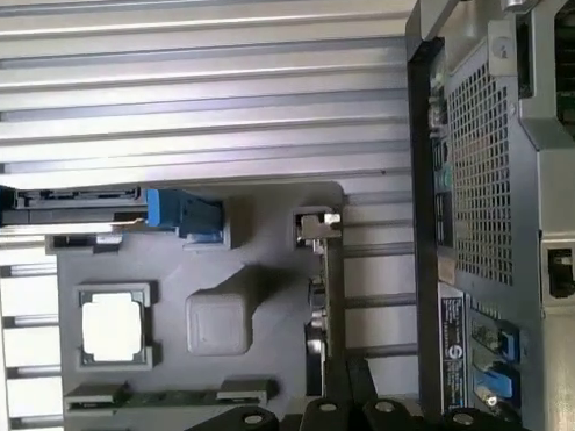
> Let me know whether the spot at pixel x=103, y=163 is farther from the camera than 25 cm. Return a boolean.
true
> Check whether the distance from the camera to the spot at pixel x=206, y=180 is below 60 cm. Return a boolean.
true
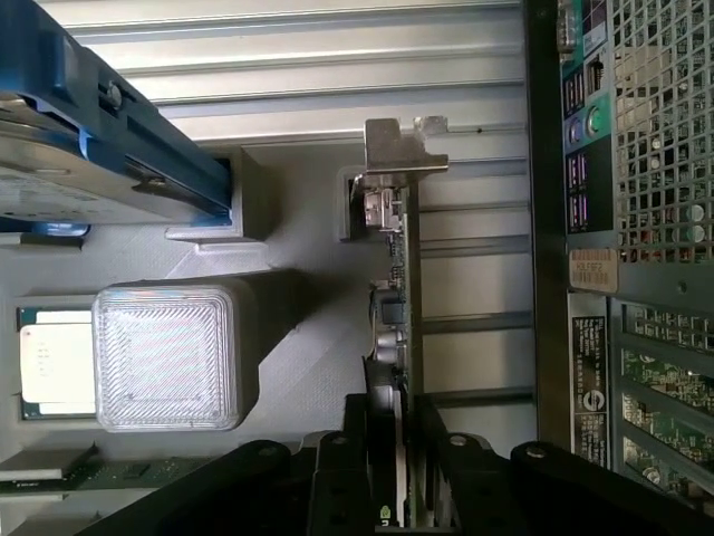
> Let me know whether the spot at pixel x=334, y=312 is farther from the camera than 49 cm. Return a boolean.
false
> Check whether the distance from the camera to the spot at pixel x=363, y=506 is below 4 cm. Return a boolean.
false
